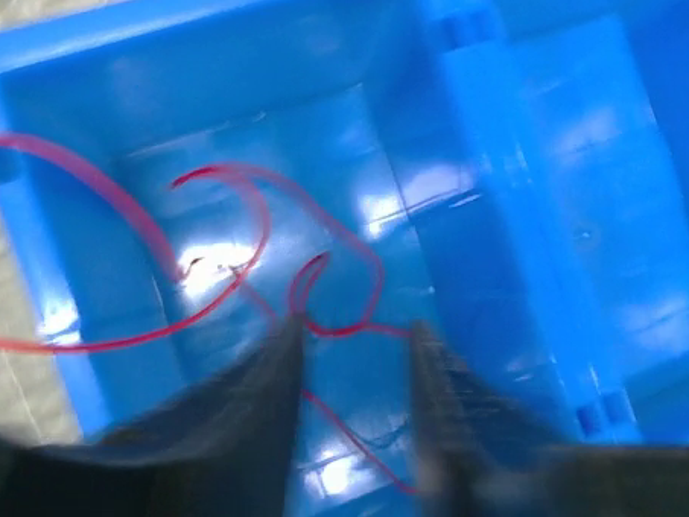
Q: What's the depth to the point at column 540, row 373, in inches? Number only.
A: 7.9
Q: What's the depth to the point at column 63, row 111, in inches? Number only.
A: 8.4
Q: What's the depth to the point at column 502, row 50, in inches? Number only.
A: 7.6
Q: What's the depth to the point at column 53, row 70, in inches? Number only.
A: 7.2
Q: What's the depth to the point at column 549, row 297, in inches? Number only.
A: 7.5
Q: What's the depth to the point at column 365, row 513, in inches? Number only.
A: 11.4
